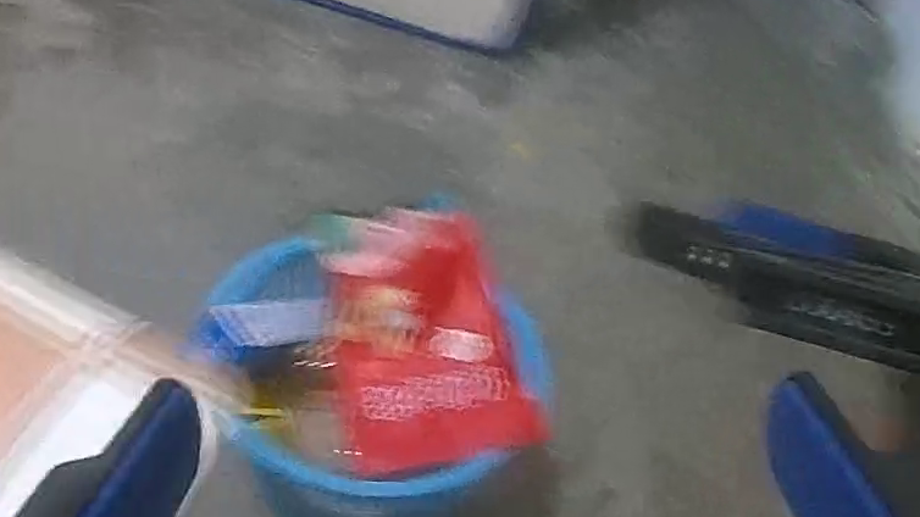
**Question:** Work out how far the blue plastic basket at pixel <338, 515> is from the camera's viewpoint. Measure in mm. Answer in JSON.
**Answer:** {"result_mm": 491}

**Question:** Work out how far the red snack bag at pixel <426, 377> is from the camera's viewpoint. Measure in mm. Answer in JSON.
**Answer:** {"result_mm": 514}

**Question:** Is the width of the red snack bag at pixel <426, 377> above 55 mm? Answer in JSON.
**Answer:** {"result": true}

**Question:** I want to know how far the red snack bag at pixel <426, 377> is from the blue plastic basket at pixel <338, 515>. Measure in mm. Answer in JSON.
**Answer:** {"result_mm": 121}

